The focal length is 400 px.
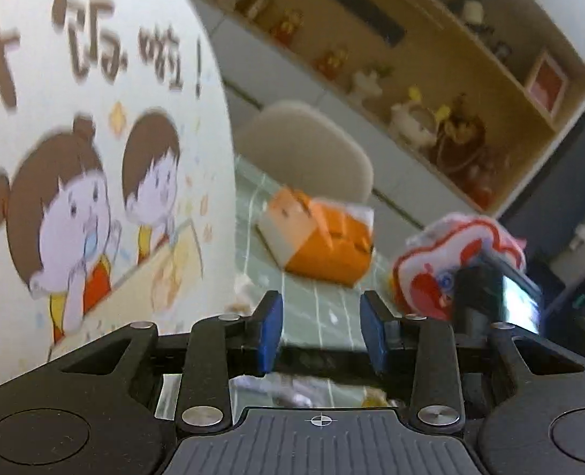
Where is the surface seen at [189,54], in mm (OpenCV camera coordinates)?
(-57, -96, 194)

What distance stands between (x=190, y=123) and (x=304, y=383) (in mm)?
245

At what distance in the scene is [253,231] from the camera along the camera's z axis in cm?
50.9

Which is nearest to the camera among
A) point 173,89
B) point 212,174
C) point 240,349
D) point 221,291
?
point 240,349

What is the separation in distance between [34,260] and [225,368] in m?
0.069

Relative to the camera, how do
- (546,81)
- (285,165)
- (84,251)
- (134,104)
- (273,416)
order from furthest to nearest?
(546,81) → (285,165) → (134,104) → (84,251) → (273,416)

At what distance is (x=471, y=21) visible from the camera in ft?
3.988

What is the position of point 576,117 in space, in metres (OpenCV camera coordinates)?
(1.134, -0.462, 1.256)

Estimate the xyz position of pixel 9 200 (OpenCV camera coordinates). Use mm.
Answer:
(-77, -8, 88)

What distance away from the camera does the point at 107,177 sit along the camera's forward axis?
0.444 ft

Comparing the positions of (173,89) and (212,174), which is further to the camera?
(212,174)

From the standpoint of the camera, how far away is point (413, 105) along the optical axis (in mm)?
1431

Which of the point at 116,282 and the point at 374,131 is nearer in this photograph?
the point at 116,282

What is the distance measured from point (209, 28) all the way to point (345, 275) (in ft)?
3.277

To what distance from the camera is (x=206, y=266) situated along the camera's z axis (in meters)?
0.262

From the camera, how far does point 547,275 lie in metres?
2.106

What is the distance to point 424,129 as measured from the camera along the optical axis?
1446mm

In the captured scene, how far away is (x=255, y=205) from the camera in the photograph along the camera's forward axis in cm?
57.4

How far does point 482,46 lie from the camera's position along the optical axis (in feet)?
3.853

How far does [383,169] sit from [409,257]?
815 millimetres

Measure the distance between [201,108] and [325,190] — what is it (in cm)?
87.4

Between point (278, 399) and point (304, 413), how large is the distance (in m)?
0.262

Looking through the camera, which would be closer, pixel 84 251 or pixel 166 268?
pixel 84 251
